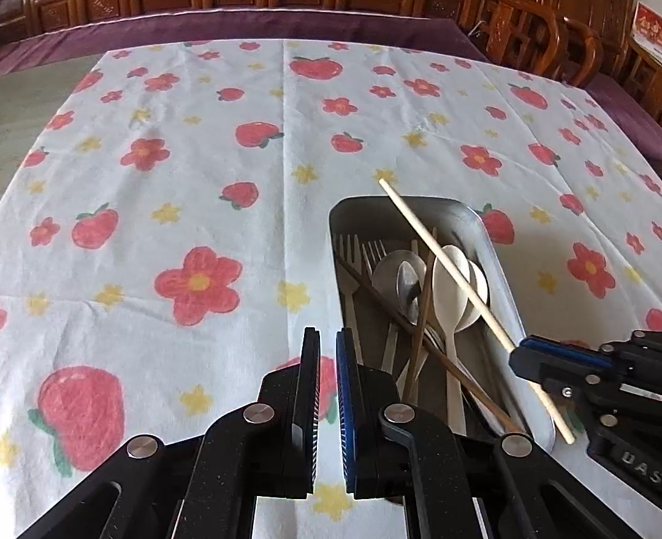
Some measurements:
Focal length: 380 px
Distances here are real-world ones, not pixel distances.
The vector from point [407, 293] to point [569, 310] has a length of 17.6 centimetres.
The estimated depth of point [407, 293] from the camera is 26.2 centimetres.
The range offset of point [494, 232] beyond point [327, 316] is 7.1 centimetres.
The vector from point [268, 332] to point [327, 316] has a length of 4.5 centimetres.
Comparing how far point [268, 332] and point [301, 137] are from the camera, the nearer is point [268, 332].
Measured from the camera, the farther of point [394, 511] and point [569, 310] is point [569, 310].
